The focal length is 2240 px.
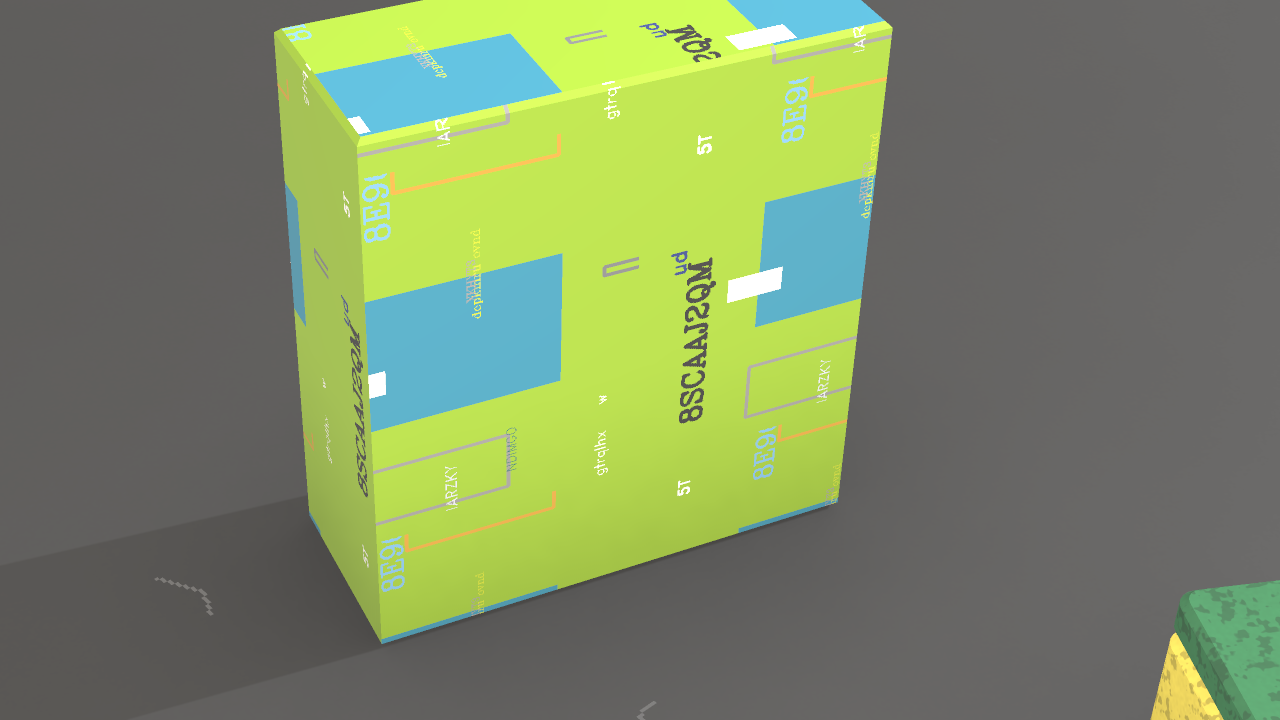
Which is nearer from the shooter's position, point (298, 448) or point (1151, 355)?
point (298, 448)

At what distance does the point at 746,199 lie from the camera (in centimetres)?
30.5

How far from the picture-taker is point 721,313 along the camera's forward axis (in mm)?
315

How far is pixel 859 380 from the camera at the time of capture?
1.236 ft

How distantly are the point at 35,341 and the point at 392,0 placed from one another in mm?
133

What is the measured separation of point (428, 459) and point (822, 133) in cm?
7.0

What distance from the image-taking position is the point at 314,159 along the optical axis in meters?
0.290

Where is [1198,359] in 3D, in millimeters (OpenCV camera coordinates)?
(96, 0, 385)

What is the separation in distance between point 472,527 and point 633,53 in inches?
2.86

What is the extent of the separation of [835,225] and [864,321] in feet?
0.250

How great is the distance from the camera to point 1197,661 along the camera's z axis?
283 mm

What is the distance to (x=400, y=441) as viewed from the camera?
0.302 m

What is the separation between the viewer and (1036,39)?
472mm

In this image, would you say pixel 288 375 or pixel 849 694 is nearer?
pixel 849 694

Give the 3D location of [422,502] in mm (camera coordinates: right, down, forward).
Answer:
(-30, 20, 310)

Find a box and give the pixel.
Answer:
(571, 281)

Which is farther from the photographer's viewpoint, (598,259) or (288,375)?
(288,375)

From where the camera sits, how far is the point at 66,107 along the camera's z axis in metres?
0.437
